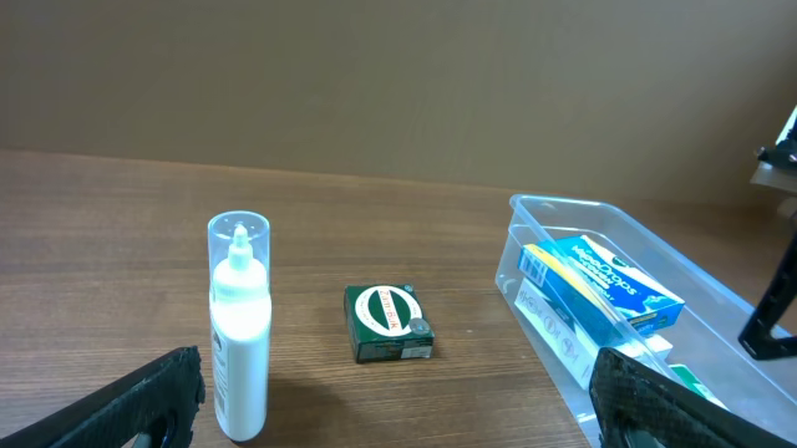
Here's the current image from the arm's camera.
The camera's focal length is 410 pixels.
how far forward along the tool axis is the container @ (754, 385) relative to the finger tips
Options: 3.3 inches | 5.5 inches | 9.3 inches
5.5 inches
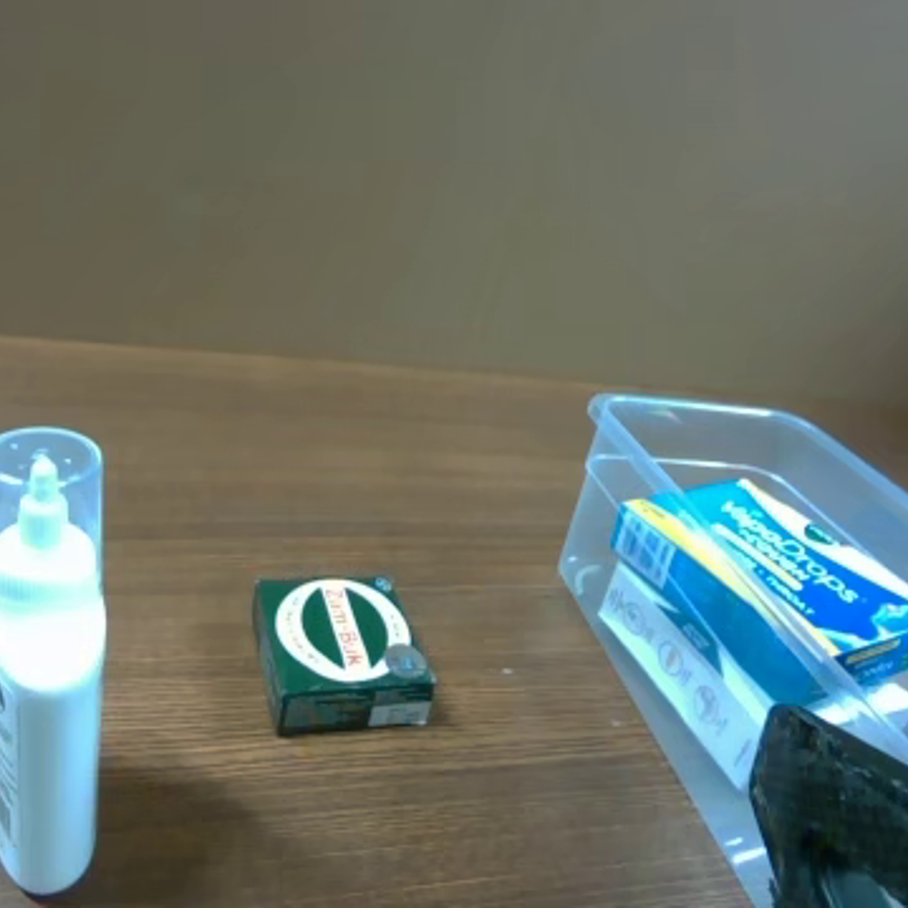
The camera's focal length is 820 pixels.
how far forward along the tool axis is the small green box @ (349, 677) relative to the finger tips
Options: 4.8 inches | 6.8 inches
6.8 inches
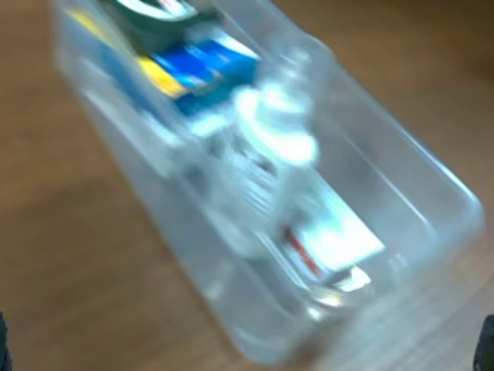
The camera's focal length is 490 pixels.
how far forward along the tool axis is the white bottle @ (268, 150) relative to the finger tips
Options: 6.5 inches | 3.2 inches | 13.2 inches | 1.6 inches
6.5 inches
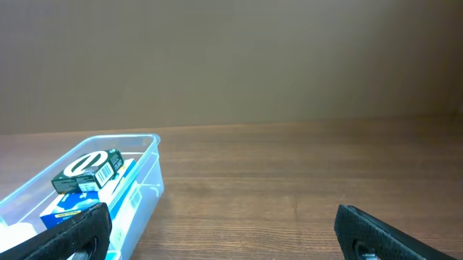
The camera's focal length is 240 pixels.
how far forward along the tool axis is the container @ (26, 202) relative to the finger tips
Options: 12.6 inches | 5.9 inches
5.9 inches
